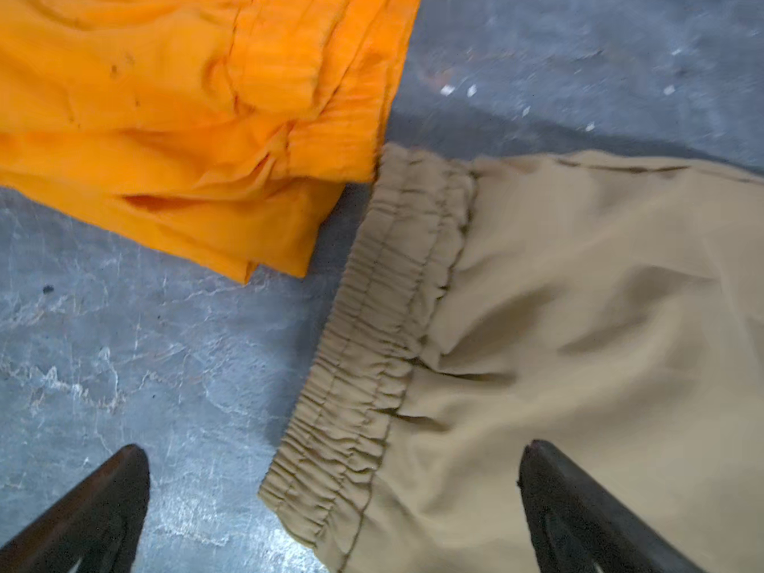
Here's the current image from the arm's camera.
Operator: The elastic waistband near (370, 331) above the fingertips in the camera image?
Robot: yes
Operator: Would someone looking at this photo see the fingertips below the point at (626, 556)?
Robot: no
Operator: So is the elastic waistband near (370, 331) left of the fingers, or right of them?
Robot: right
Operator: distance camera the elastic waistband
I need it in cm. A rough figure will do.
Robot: 17
